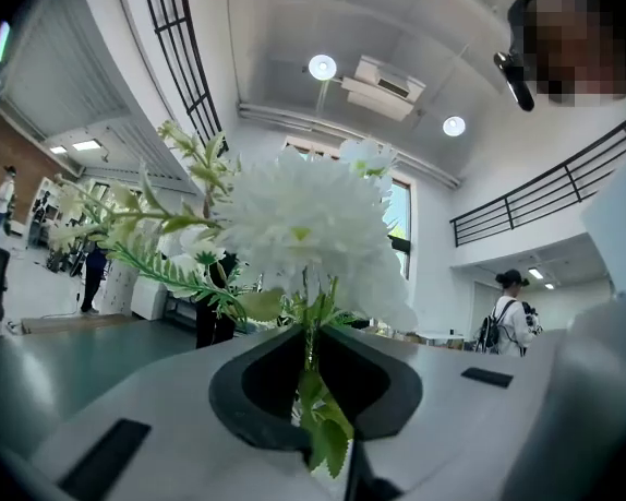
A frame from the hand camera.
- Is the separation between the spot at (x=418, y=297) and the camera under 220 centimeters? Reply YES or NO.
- NO.
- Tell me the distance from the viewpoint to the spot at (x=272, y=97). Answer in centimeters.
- It's about 354 centimeters away.
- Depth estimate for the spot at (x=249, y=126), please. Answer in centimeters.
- 342 centimeters or so.
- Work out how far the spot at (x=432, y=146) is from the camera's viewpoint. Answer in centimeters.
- That's 392 centimeters.
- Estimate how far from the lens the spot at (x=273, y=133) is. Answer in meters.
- The camera is 3.50 meters from the spot at (x=273, y=133).
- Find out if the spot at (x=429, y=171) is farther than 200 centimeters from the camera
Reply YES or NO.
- YES.
